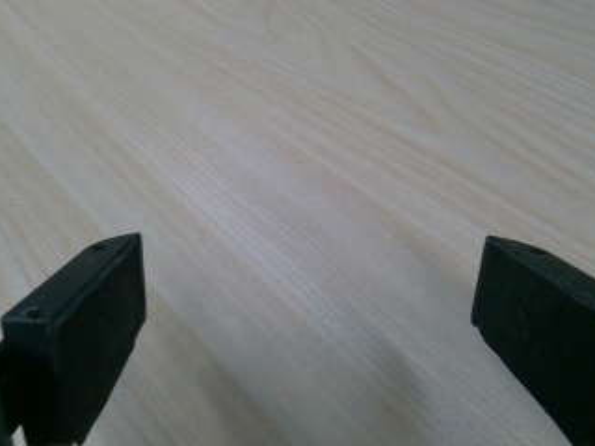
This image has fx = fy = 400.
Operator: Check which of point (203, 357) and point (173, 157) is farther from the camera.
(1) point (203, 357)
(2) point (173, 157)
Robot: (2) point (173, 157)
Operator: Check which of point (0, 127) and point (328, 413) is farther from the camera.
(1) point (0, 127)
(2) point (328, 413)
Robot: (1) point (0, 127)
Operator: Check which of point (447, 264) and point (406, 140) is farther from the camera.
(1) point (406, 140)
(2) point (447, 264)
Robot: (1) point (406, 140)
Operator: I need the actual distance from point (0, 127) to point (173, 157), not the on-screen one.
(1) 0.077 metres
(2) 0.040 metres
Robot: (1) 0.077 metres
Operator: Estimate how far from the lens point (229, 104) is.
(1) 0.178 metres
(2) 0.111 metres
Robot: (1) 0.178 metres
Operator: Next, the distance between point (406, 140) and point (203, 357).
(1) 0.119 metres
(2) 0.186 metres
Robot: (1) 0.119 metres
